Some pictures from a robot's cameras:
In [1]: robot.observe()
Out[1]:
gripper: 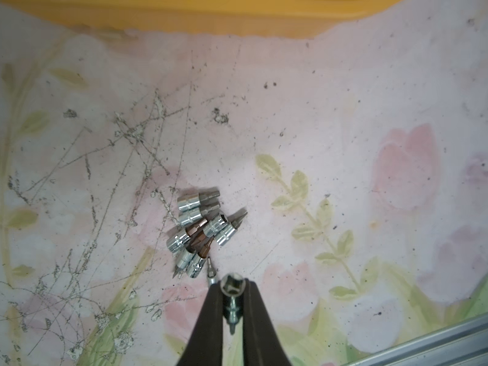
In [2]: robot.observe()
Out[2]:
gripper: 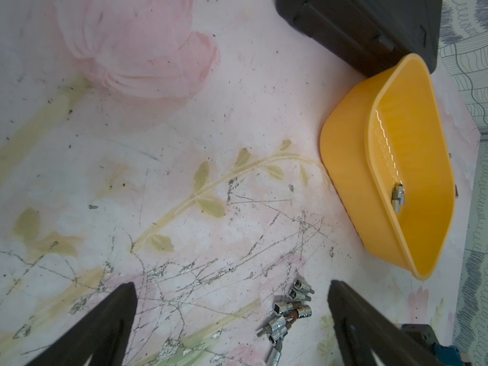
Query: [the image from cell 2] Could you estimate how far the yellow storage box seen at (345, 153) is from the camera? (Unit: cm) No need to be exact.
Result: 22
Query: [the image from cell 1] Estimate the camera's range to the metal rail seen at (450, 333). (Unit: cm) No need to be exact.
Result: 22
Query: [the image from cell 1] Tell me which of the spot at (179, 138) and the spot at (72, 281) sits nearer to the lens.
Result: spot at (179, 138)
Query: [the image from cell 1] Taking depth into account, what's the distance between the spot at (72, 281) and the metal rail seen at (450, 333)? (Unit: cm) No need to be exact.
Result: 37
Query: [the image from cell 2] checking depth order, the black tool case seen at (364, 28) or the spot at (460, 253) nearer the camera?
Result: black tool case seen at (364, 28)
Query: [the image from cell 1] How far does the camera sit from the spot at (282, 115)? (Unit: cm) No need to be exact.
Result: 15
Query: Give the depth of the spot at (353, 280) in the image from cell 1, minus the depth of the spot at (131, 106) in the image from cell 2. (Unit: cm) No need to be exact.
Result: 5
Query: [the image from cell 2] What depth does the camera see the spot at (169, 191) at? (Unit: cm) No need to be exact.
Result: 16
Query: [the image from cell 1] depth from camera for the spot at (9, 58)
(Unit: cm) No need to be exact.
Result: 13
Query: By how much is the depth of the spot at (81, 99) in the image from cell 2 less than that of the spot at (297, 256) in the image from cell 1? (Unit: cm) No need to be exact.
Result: 6
